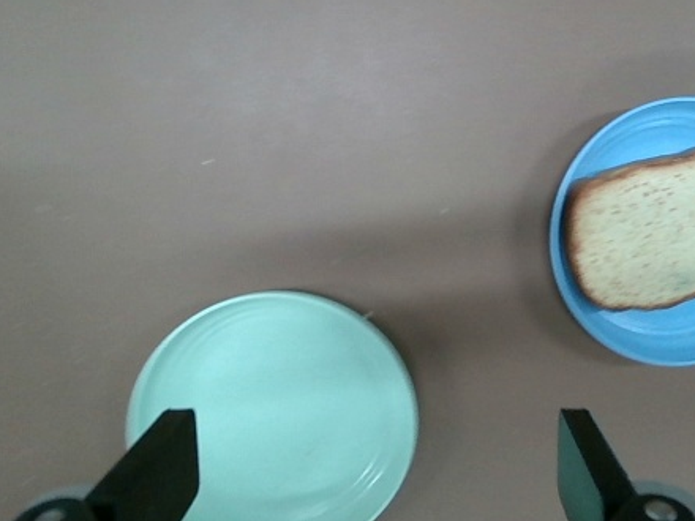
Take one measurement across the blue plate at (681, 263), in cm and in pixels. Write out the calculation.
Actual size: about 19.8 cm
Endpoints: (681, 98), (681, 365)
Size in pixels = 365 - 98 = 267 px
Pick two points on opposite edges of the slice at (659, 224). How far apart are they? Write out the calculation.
Actual size: about 10.8 cm
Endpoints: (646, 161), (677, 303)
Size in pixels = sqrt((677 - 646)^2 + (303 - 161)^2) = 145 px
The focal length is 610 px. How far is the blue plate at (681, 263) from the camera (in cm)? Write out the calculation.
Depth = focal length * actual size / size in pixels = 610 * 19.8 / 267 = 45.2 cm
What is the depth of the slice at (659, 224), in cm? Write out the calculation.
Depth = focal length * actual size / size in pixels = 610 * 10.8 / 145 = 45.4 cm
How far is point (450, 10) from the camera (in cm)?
44.4
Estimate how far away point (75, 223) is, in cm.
43.4
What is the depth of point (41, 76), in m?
0.424
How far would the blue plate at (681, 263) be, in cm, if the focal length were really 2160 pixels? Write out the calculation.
Depth = focal length * actual size / size in pixels = 2160 * 19.8 / 267 = 160.2 cm
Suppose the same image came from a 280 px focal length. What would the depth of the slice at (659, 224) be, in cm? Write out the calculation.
Depth = focal length * actual size / size in pixels = 280 * 10.8 / 145 = 20.9 cm
